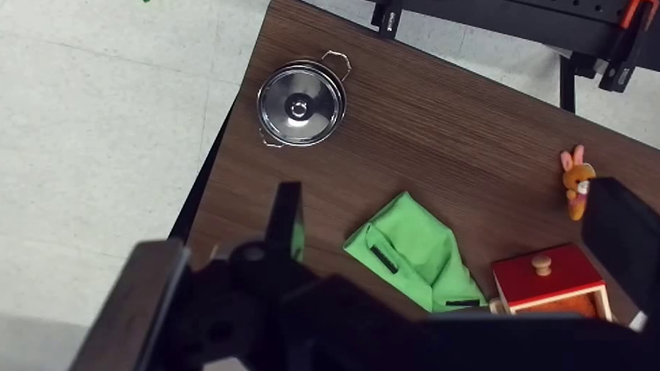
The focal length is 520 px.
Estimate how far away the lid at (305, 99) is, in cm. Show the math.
Real size ≈ 9.4 cm
Endpoints: (270, 134), (328, 77)
Size in pixels = √((328 - 270)² + (134 - 77)²) = 81 px
Depth = focal length × real size / size in pixels = 520 × 9.4 / 81 = 60.3 cm
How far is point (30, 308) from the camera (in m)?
1.663
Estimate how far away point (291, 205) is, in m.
0.138
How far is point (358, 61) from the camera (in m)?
0.612
